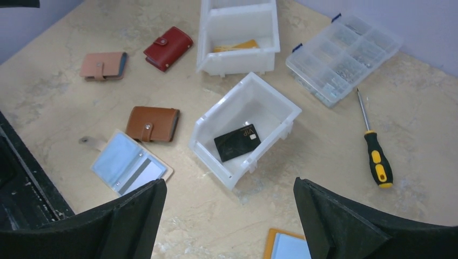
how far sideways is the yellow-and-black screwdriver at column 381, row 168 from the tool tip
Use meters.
right by 0.251 m
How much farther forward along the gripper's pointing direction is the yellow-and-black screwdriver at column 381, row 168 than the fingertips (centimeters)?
14.2 cm
